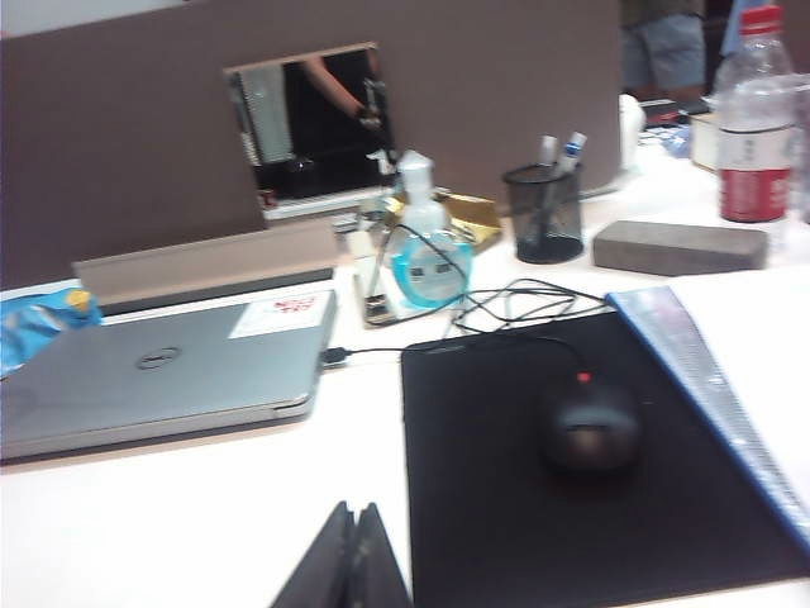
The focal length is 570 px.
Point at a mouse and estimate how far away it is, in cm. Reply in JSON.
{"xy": [589, 414], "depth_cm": 35.6}
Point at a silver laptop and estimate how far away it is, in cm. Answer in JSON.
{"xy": [209, 370], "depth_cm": 51.7}
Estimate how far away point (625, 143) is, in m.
0.889
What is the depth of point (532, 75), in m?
0.770
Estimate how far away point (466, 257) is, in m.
0.606
